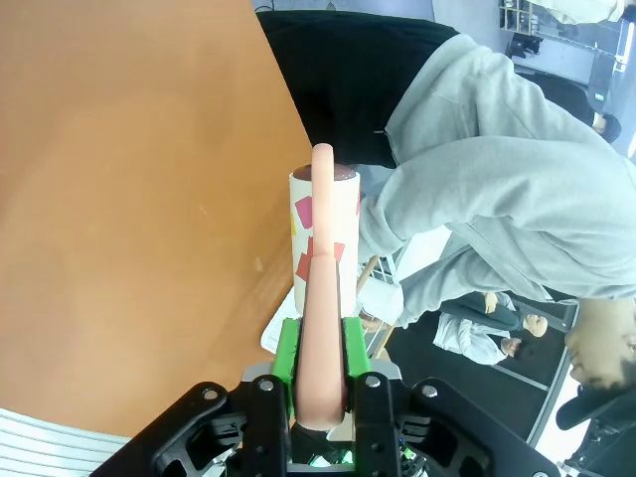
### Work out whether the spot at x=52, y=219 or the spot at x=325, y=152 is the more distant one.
The spot at x=52, y=219 lies farther out.

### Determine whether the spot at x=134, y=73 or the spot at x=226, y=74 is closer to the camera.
That would be the spot at x=134, y=73.

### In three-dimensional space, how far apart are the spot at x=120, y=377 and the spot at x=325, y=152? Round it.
roughly 44 cm

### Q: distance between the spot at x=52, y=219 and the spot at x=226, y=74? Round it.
Just about 27 cm.

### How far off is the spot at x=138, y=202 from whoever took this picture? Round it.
Somewhere near 38 cm.

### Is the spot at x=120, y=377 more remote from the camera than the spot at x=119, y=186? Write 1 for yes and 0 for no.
1

